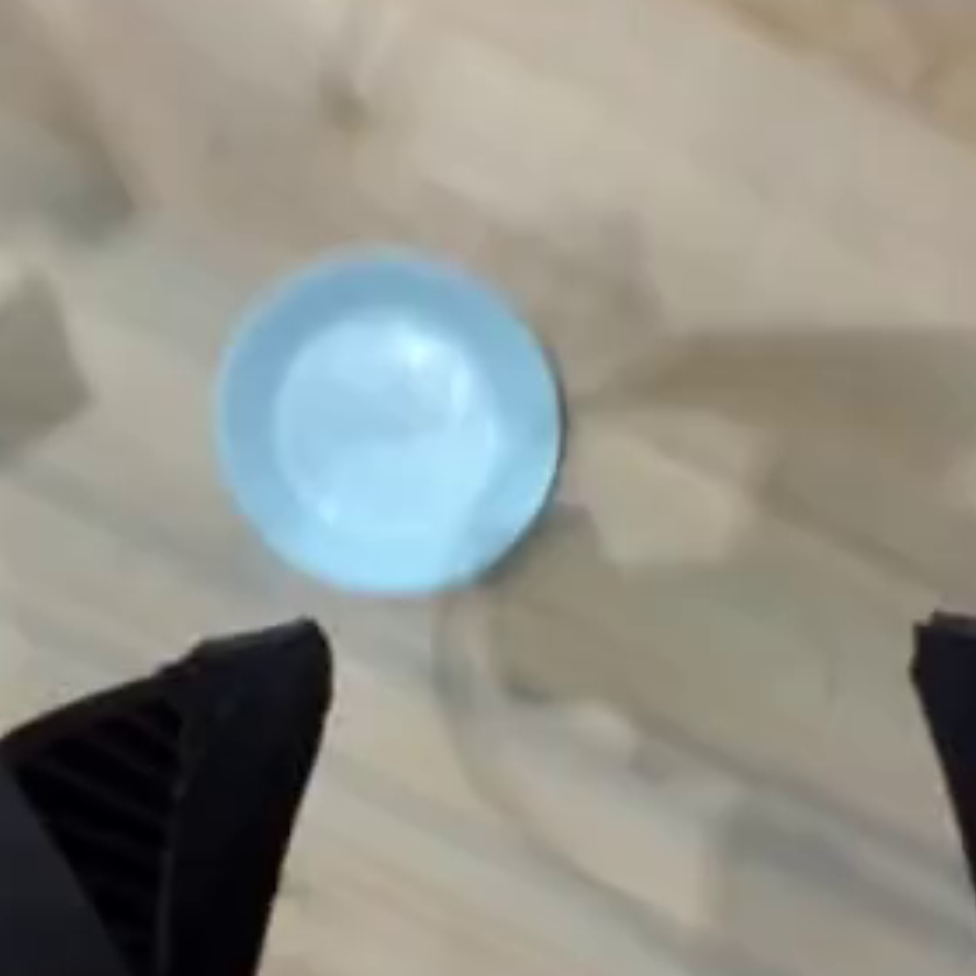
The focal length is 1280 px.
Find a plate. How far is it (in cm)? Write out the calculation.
Location: (383, 372)
Edge pixels: (218, 423), (557, 423)
Size in pixels = 557 - 218 = 339 px
Actual size ~ 11.3 cm
Depth = focal length * actual size / size in pixels = 1280 * 11.3 / 339 = 42.7 cm
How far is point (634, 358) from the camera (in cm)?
42.7
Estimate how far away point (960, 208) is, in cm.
41.8
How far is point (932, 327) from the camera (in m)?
0.424
